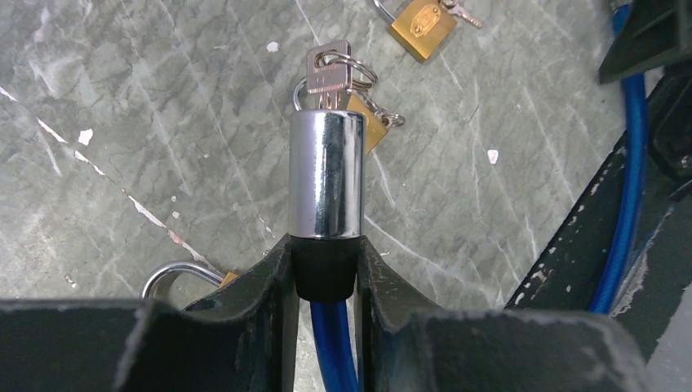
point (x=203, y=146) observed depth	7.7 inches
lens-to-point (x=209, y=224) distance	7.7 inches
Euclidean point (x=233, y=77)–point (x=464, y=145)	6.0 inches
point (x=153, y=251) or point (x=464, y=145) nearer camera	Point (x=153, y=251)
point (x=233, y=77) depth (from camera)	8.0 inches
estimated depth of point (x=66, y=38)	7.2 inches
